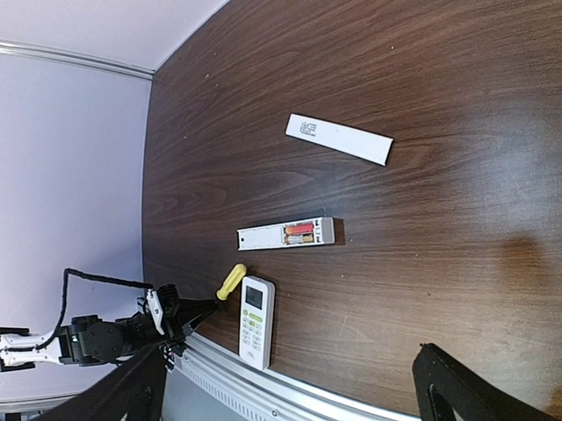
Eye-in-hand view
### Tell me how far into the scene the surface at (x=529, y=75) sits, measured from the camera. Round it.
0.19 m

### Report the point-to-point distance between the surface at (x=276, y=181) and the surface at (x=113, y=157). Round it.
0.63 m

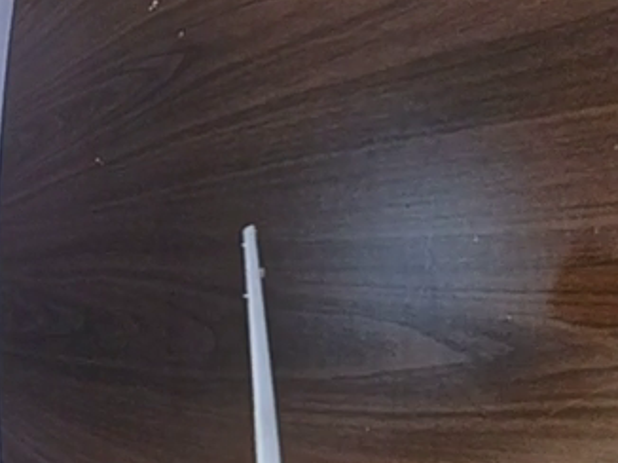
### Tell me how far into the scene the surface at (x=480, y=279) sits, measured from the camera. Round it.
0.28 m

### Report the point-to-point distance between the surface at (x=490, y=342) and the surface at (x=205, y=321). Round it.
0.20 m

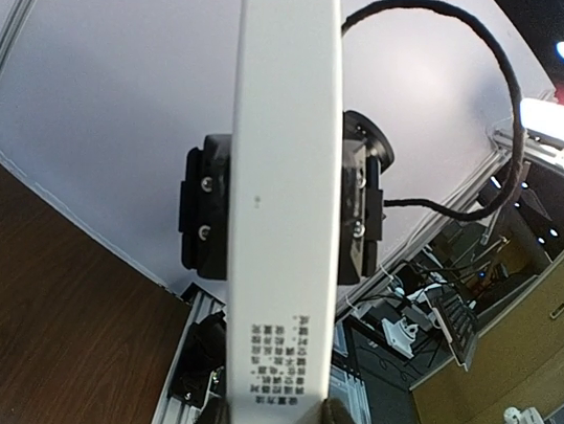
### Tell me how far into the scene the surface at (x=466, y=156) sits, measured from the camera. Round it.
0.68 m

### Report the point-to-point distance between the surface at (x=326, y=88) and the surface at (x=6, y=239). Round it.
0.69 m

